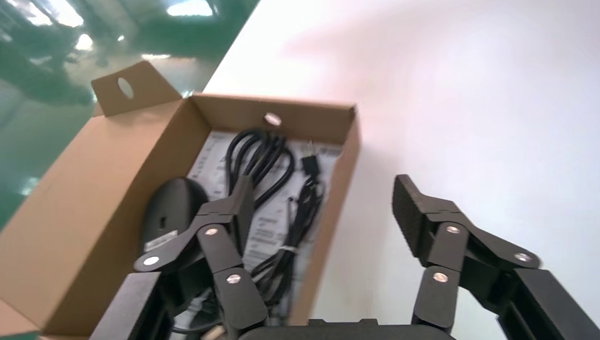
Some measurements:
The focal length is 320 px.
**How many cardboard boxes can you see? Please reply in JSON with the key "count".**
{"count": 1}

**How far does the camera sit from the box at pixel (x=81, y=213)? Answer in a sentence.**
The box at pixel (x=81, y=213) lies at roughly 301 mm from the camera.

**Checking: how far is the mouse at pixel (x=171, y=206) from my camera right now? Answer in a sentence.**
The camera is separated from the mouse at pixel (x=171, y=206) by 278 mm.

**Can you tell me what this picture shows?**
A black two-fingered gripper is held over a white surface, with one finger above an open brown cardboard box containing black cables and a rounded black object, and a shiny green floor is visible in the corner.

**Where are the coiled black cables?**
The coiled black cables are inside the open cardboard box.

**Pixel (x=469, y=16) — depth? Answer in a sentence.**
The range from the camera to pixel (x=469, y=16) is 379 mm.

